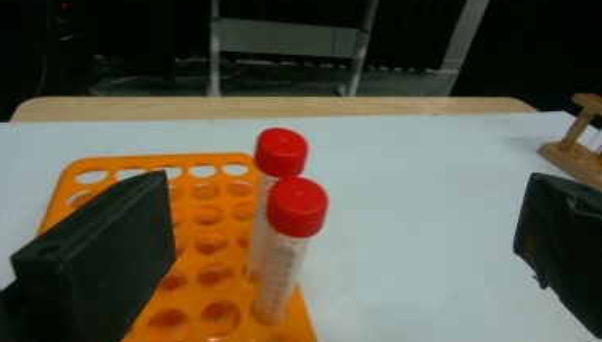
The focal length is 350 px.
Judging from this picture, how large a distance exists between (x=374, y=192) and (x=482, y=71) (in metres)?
1.354

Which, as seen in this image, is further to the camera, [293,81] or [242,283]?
[293,81]

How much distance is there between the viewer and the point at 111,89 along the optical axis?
1.668 meters

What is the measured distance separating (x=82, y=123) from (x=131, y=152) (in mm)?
72

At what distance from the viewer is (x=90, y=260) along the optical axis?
0.058 m

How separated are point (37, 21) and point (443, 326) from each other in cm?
136.6

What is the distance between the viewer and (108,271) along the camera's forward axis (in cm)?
6.2

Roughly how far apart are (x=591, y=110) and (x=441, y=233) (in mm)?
262

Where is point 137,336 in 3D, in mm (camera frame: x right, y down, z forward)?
(-67, 68, 145)

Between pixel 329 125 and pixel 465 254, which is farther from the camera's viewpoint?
pixel 329 125

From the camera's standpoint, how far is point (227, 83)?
1.899 metres

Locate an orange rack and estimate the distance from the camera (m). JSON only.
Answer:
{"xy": [203, 220], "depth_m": 0.209}

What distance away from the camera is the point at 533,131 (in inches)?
20.08

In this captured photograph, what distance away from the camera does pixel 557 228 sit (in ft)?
0.236

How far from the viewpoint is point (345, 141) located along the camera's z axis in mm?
399

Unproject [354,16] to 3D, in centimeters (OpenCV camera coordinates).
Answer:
(31.4, -89.2, 200.9)

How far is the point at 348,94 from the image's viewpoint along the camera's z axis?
1930 mm

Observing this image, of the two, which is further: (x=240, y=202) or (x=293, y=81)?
(x=293, y=81)
